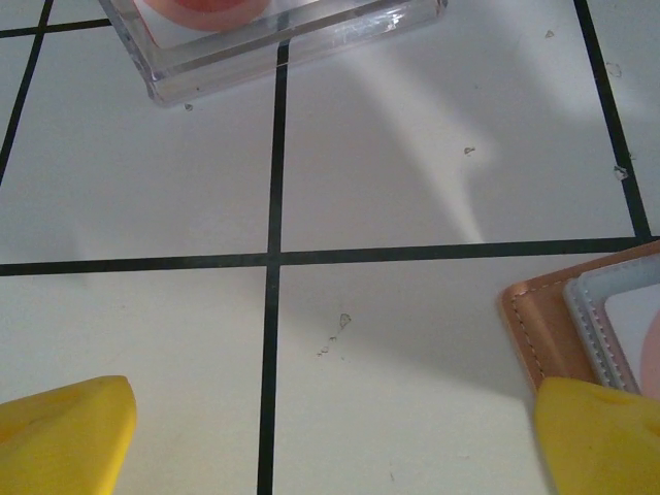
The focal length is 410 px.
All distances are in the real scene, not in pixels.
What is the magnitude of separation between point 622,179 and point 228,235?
113 mm

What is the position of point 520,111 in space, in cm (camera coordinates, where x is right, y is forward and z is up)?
(5.8, 12.3, 4.2)

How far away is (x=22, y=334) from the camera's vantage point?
0.120m

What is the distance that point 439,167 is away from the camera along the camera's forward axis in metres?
0.120

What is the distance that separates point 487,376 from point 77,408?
90 millimetres

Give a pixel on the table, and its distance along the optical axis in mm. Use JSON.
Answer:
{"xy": [232, 155], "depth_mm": 131}

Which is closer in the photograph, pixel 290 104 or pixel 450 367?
pixel 450 367

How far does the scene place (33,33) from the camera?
16.2cm

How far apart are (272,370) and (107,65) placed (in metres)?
0.129

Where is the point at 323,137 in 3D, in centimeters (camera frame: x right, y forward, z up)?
(-0.1, 12.8, 3.5)

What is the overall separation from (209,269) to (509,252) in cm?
8.4

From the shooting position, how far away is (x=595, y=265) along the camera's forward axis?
0.341 feet

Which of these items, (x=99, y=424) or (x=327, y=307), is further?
(x=327, y=307)

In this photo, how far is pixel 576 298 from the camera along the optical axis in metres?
0.099

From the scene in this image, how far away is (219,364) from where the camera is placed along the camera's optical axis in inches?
4.32

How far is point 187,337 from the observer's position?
4.47 inches

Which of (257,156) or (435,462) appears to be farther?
(257,156)

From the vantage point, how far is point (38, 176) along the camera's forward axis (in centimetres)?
13.8
